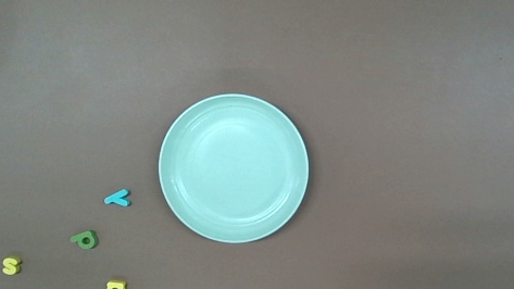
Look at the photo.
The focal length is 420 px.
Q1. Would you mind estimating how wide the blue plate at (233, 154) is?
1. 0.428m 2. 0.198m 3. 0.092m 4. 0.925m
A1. 2. 0.198m

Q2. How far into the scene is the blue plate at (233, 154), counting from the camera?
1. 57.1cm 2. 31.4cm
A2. 1. 57.1cm

